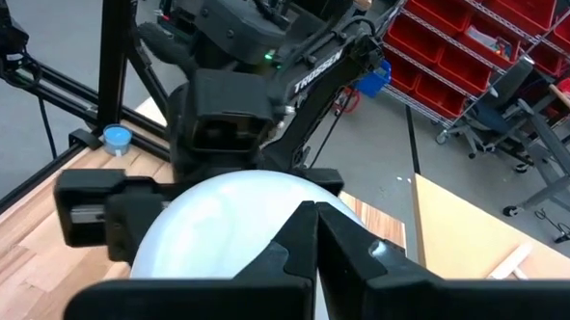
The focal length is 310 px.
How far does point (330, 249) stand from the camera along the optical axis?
81mm

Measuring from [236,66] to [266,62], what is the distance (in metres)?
0.024

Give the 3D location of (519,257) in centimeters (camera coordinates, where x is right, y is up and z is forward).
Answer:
(62.2, -26.0, 81.7)

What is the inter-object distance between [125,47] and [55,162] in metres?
0.213

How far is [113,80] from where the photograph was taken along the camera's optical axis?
0.530m

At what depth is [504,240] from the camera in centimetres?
84.5

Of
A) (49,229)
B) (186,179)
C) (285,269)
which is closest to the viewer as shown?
(285,269)

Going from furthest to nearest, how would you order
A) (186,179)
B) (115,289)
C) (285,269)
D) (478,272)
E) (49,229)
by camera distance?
(478,272), (49,229), (186,179), (285,269), (115,289)

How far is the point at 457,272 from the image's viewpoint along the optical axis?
68.9cm

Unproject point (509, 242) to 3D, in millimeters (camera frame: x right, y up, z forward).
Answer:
(622, -228, 854)

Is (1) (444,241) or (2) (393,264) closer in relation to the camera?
(2) (393,264)

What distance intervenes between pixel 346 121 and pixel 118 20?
198.4 centimetres

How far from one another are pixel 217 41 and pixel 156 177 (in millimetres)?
376

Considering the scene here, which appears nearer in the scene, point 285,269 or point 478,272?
point 285,269

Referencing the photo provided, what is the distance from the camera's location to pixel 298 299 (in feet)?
0.113

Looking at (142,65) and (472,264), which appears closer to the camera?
(142,65)

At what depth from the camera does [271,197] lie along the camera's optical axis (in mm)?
127

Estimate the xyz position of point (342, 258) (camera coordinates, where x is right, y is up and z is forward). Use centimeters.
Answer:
(1.3, -2.3, 7.1)

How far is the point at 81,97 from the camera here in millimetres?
572

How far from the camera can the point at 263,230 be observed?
11.9cm

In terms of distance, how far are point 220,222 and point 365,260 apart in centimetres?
6.7

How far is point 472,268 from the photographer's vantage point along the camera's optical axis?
71.7 cm

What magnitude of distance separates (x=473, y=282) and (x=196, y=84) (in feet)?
0.589
